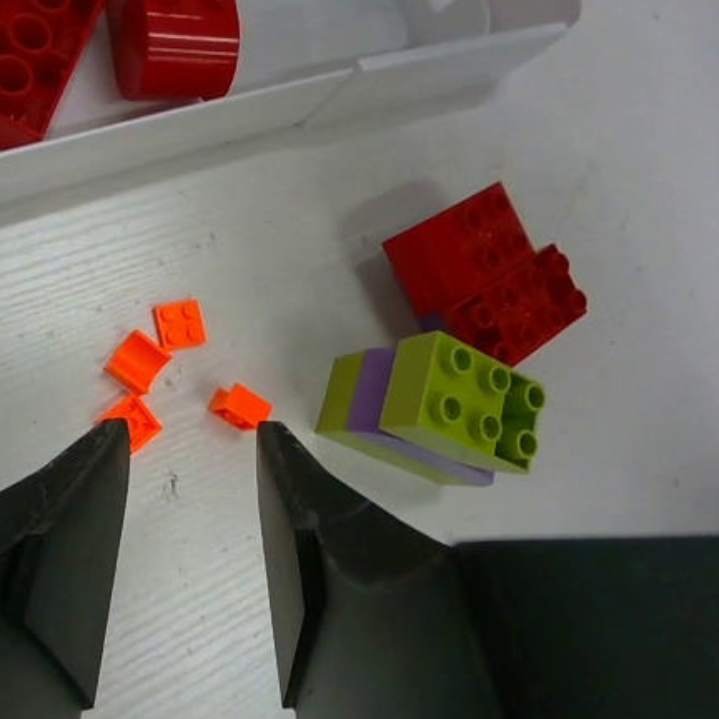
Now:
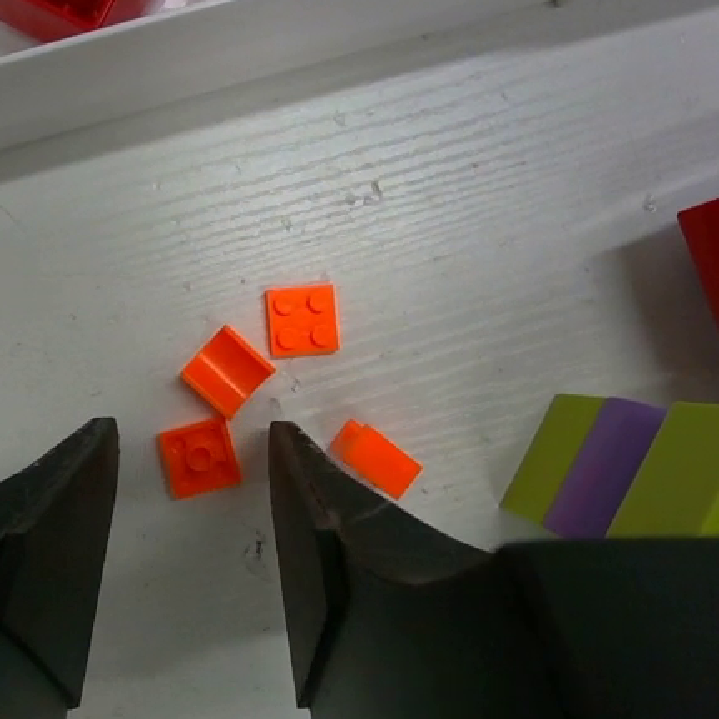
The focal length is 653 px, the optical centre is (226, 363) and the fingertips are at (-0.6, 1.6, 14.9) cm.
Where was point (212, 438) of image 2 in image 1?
[135, 410]
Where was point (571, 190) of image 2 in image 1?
[323, 234]
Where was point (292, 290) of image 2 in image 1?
[171, 305]
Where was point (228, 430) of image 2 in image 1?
[143, 403]
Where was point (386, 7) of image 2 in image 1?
[211, 127]
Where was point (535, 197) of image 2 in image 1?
[304, 239]
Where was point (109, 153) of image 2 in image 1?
[30, 220]
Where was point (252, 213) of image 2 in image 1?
[136, 256]
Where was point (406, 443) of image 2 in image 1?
[255, 398]
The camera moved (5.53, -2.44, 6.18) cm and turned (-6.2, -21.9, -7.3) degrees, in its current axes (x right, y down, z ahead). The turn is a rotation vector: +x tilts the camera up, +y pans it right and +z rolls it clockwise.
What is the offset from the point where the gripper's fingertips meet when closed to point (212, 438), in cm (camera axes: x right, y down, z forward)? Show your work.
In image 1: (135, 410)
Lens distortion: small
Corrected for the turn = (135, 410) rotated by (6.2, 21.9, 7.3) degrees = (387, 343)
Shift in x = 387 − 212 = 175 px
Pixels from centre = 387 − 226 = 161 px
Depth = (focal length × move right − pixels from centre × move ahead) / shift = (653 × 5.53 − 161 × 6.18) / 175 = (3611.09 − 994.98) / 175 = 2616.11 / 175 = 14.9 cm
Right of the camera = (x − centre x) × depth / focal length = (212 − 226) × 14.9 / 653 = -0.3 cm
Down from the camera = (y − centre y) × depth / focal length = (438 − 363) × 14.9 / 653 = 1.7 cm
Offset = (right, down, depth) − fingertips = (-0.3, 1.7, 14.9) − (-0.6, 1.6, 14.9) = (0.3, 0.1, 0.0) cm
Between the fingers? yes
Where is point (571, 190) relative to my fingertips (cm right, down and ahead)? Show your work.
In image 1: (323, 234)
Lens distortion: small
Corrected for the turn = (323, 234) rotated by (6.2, 21.9, 7.3) degrees = (641, 166)
Shift in x = 641 − 571 = 70 px
Pixels from centre = 641 − 226 = 415 px
Depth = (focal length × move right − pixels from centre × move ahead) / shift = (653 × 5.53 − 415 × 6.18) / 70 = (3611.09 − 2564.7) / 70 = 1046.39 / 70 = 14.9 cm
Right of the camera = (x − centre x) × depth / focal length = (571 − 226) × 14.9 / 653 = 7.9 cm
Down from the camera = (y − centre y) × depth / focal length = (190 − 363) × 14.9 / 653 = -3.9 cm
Offset = (right, down, depth) − fingertips = (7.9, -3.9, 14.9) − (-0.6, 1.6, 14.9) = (8.5, -5.5, 0.0) cm
Between the fingers? no
